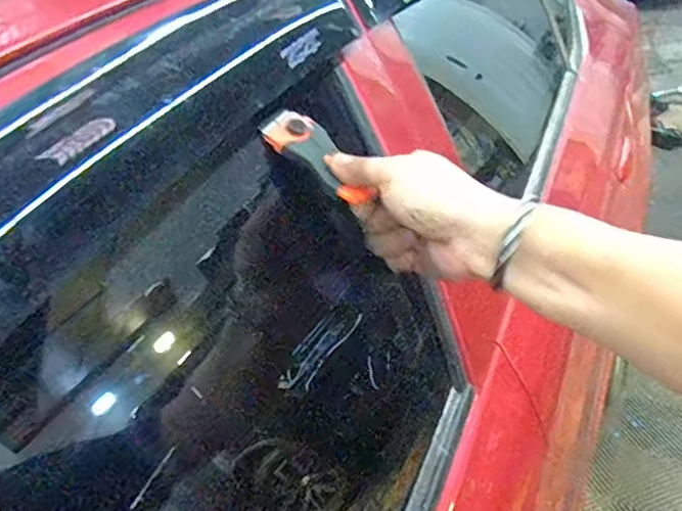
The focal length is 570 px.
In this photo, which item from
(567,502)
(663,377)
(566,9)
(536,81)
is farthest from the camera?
(536,81)

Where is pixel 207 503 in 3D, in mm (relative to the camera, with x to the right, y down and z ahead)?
(-120, 223, 517)

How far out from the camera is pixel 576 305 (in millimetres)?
361

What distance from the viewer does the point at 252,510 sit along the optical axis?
0.52 m

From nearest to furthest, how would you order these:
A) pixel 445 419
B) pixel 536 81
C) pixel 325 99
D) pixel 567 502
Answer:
pixel 325 99, pixel 445 419, pixel 567 502, pixel 536 81

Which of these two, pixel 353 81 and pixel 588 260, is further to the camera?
pixel 353 81

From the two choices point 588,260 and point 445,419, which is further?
point 445,419

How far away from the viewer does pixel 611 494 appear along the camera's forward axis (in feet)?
5.19

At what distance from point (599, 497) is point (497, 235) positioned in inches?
59.58

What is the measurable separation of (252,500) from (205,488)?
0.04m

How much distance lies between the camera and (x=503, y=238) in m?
0.37

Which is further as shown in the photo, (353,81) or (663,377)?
(353,81)

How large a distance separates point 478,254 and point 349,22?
0.26 metres

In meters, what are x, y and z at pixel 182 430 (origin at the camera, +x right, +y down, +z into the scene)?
(-0.146, 0.161, 0.529)

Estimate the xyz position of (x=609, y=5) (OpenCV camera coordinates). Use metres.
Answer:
(0.879, -0.817, 1.879)

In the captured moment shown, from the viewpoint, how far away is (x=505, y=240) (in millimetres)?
368

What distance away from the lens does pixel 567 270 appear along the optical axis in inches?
14.11

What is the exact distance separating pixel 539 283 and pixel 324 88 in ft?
0.79

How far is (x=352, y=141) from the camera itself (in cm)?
50.5

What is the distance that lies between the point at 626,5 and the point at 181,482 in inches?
78.87

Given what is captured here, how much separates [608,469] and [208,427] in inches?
57.83

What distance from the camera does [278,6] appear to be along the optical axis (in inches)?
19.75

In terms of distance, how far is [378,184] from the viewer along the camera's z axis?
0.40 meters
